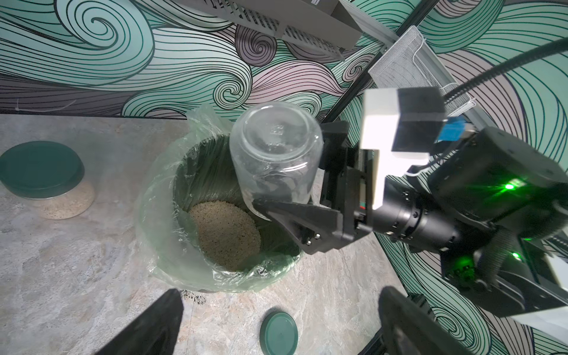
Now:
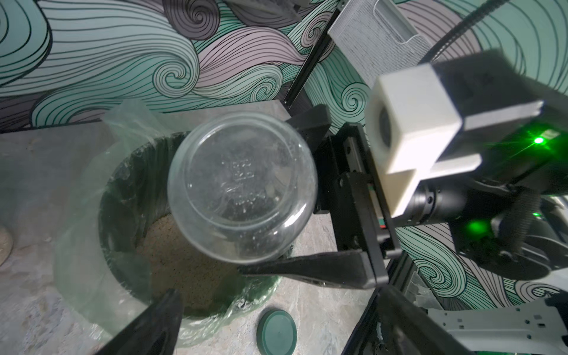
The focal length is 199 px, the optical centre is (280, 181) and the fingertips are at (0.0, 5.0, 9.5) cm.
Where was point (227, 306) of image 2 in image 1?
[249, 269]
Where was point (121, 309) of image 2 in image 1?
[178, 247]
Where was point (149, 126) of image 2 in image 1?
[215, 125]
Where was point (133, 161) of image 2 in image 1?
[200, 148]
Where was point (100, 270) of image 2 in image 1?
[167, 218]
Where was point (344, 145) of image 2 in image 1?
[355, 154]
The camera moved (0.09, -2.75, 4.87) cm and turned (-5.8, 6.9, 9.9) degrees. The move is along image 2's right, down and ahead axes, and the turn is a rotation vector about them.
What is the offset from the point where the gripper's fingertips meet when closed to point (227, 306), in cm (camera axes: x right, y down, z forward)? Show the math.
In image 1: (249, 269)
Lens distortion: small
With the camera's turn undone = (249, 269) rotated by (5.8, -6.9, -9.9) degrees = (240, 253)
Shift in y = 253 − 306 = -53 px
Pixels from centre = 253 − 181 = 72 px
Depth = (focal length × move down − pixels from centre × move ahead) ÷ shift = (199 × (-2.75) − 72 × 4.87) ÷ (-53) = (-547.25 − 350.64) ÷ (-53) = -897.89 ÷ (-53) = 16.9 cm
Right of the camera ≈ -4.5 cm
Down from the camera ≈ 10.0 cm
From the fingertips = (right, down, depth) − fingertips = (-4.5, 10.0, 16.9) − (0.0, 5.0, 9.5) = (-4.5, 5.0, 7.4) cm
Between the fingers? no
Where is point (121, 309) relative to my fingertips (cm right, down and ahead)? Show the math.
In image 1: (178, 247)
Lens distortion: small
With the camera's turn undone = (178, 247) rotated by (5.8, -6.9, -9.9) degrees = (162, 248)
Shift in y = 248 − 309 = -61 px
Pixels from centre = 248 − 181 = 67 px
Depth = (focal length × move down − pixels from centre × move ahead) ÷ shift = (199 × (-2.75) − 67 × 4.87) ÷ (-61) = (-547.25 − 326.29) ÷ (-61) = -873.54 ÷ (-61) = 14.3 cm
Right of the camera ≈ -11.5 cm
Down from the camera ≈ 8.7 cm
From the fingertips = (right, down, depth) − fingertips = (-11.5, 8.7, 14.3) − (0.0, 5.0, 9.5) = (-11.5, 3.7, 4.8) cm
Between the fingers? no
